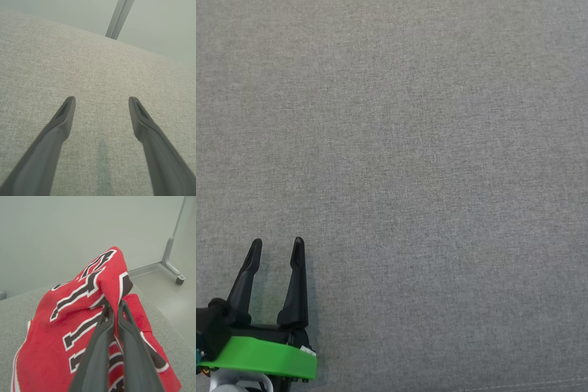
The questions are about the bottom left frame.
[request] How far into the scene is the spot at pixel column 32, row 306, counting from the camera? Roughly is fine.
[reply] About 26 cm.
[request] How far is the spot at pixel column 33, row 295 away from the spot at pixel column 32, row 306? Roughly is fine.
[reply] About 4 cm.
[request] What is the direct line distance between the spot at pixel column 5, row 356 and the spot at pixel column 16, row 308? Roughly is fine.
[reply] About 9 cm.
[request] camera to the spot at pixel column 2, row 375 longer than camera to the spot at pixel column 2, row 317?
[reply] No.
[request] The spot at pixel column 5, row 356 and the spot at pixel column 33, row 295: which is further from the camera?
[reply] The spot at pixel column 33, row 295.
